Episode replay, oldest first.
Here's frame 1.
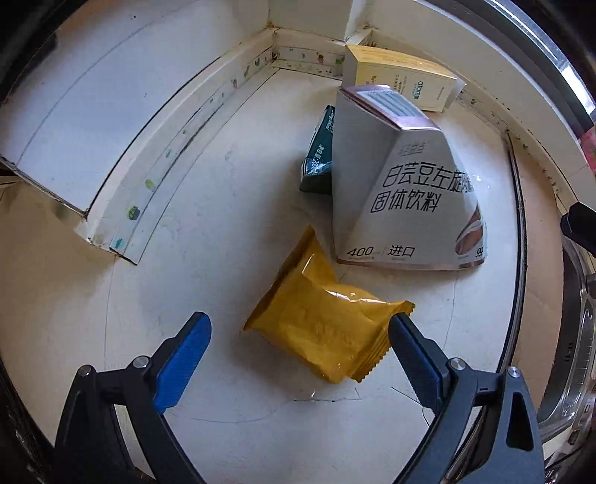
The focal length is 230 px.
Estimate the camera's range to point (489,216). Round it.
17 centimeters

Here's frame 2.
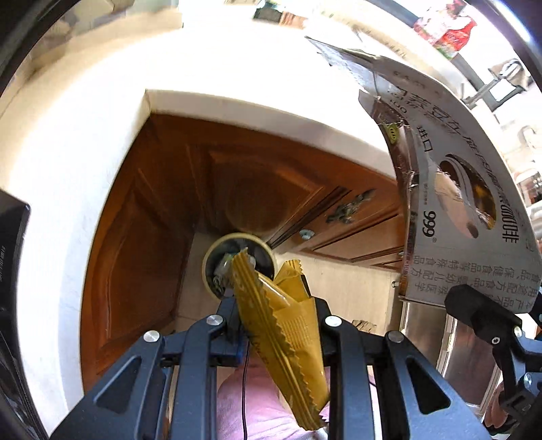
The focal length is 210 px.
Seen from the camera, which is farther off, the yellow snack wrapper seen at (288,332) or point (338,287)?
Point (338,287)

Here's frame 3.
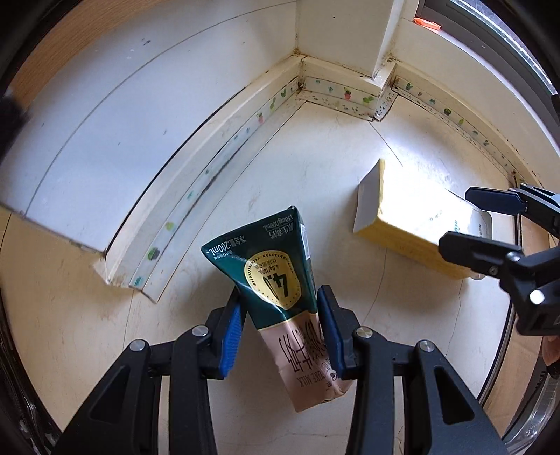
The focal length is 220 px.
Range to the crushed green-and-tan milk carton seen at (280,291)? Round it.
10 centimeters

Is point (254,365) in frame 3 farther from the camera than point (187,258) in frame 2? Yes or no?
No

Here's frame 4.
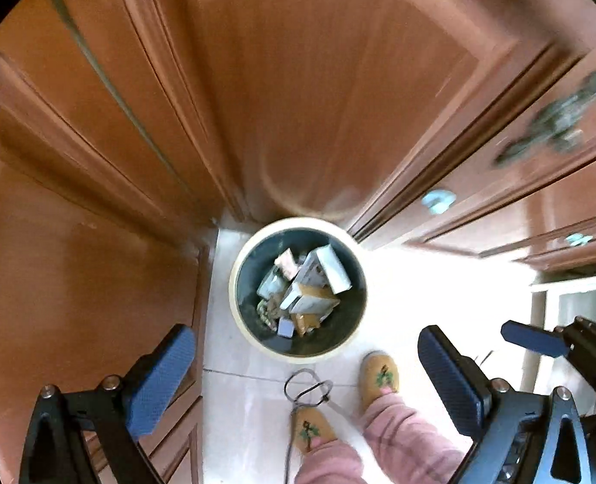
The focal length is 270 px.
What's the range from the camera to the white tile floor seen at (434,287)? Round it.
60 centimeters

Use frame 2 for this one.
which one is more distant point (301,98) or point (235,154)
Point (235,154)

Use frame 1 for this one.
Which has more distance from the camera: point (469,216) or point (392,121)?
Point (469,216)

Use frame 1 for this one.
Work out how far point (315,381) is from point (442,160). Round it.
14 centimeters

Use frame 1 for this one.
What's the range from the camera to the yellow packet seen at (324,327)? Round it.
11 centimeters

